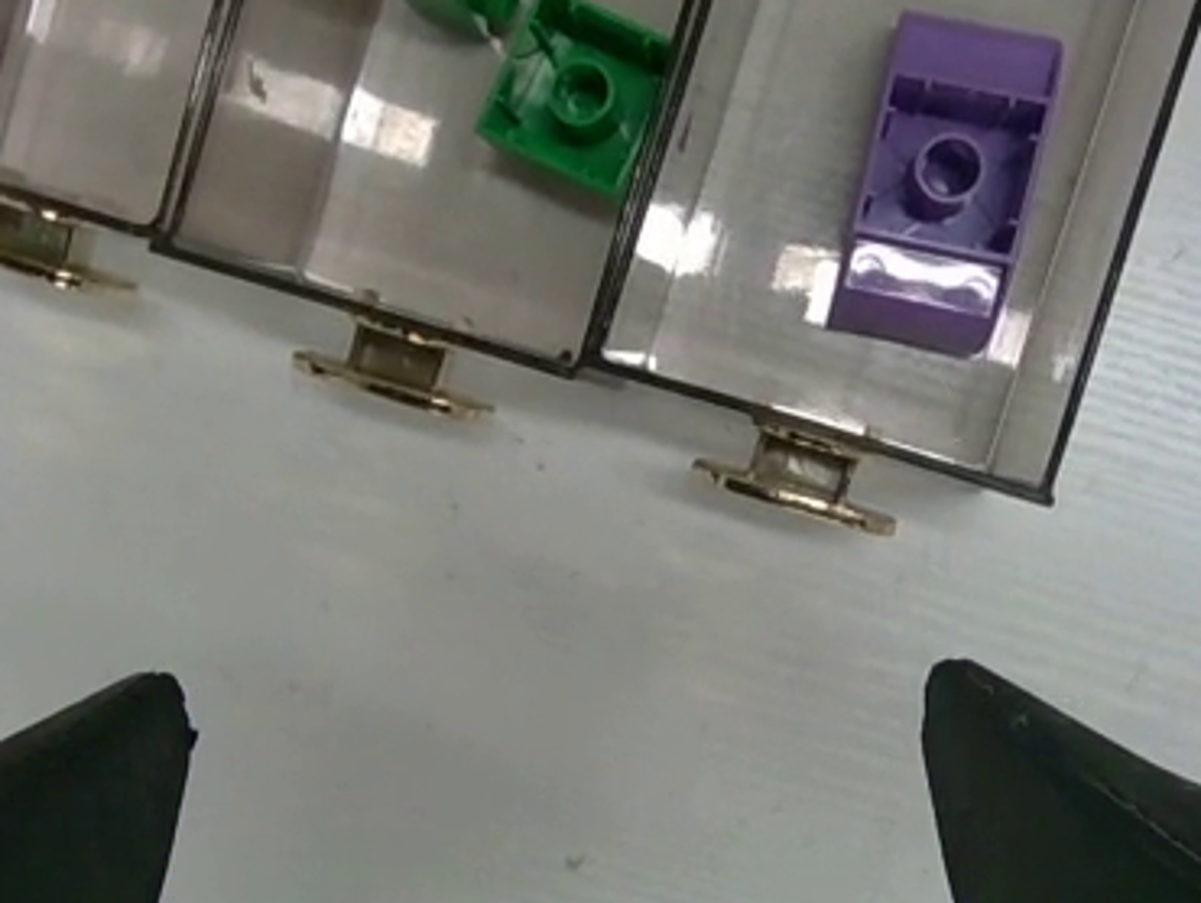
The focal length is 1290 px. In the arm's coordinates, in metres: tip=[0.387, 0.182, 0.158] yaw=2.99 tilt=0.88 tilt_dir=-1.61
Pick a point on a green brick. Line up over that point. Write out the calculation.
Green brick: pixel (579, 86)
Spot straight below the gripper: (660, 622)
Offset right in the image ≈ -0.013 m
Offset up in the image ≈ 0.109 m
Image right, in the arm's axes = (cos(yaw), sin(yaw)) = (cos(2.99), sin(2.99)) = (-0.989, 0.151)
Image up, in the arm's axes = (-sin(yaw), cos(yaw)) = (-0.151, -0.989)
Move = offset right · image right + offset up · image up = -0.013 · (-0.989, 0.151) + 0.109 · (-0.151, -0.989) = (-0.004, -0.110) m
New position = tip + move = (0.387, 0.182) + (-0.004, -0.110) = (0.383, 0.072) m
Distance to move = √((-0.004)² + (-0.110)²) = 0.110 m
Already lined up (within 0.02 m)? 0.110 ≥ 0.02, so no
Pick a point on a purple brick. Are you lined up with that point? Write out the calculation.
Purple brick: pixel (933, 248)
Spot straight below the gripper: (660, 622)
Offset right in the image ≈ 0.055 m
Offset up in the image ≈ 0.072 m
Image right, in the arm's axes = (cos(yaw), sin(yaw)) = (cos(2.99), sin(2.99)) = (-0.989, 0.151)
Image up, in the arm's axes = (-sin(yaw), cos(yaw)) = (-0.151, -0.989)
Move = offset right · image right + offset up · image up = 0.055 · (-0.989, 0.151) + 0.072 · (-0.151, -0.989) = (-0.065, -0.063) m
New position = tip + move = (0.387, 0.182) + (-0.065, -0.063) = (0.322, 0.119) m
Distance to move = √((-0.065)² + (-0.063)²) = 0.091 m
Lined up (within 0.02 m)? 0.091 ≥ 0.02, so no
